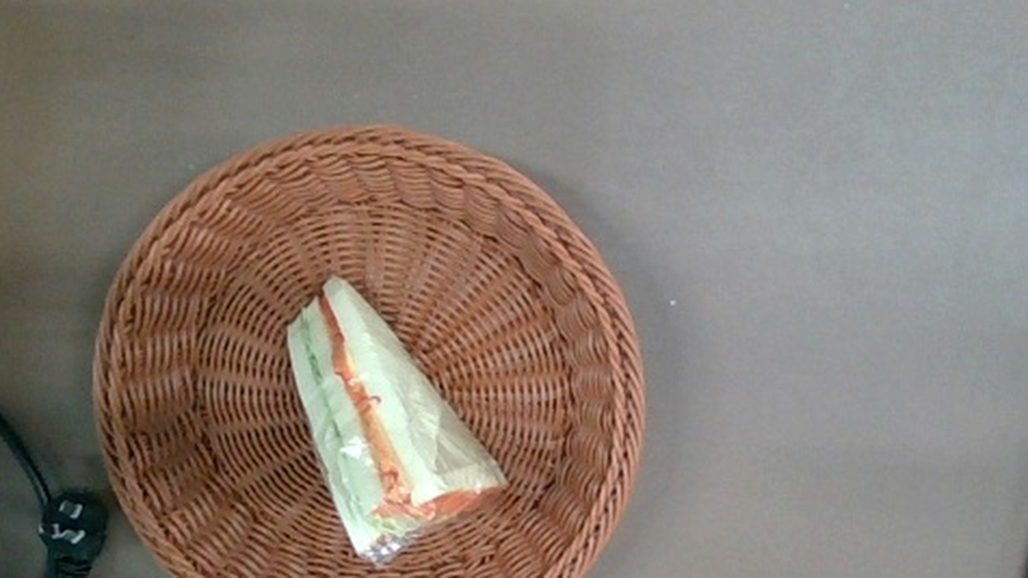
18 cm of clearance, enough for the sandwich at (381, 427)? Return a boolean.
true

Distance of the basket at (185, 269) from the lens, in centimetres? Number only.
44.8

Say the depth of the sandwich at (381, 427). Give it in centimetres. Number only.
39.9

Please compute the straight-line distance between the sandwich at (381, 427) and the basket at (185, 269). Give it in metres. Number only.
0.150

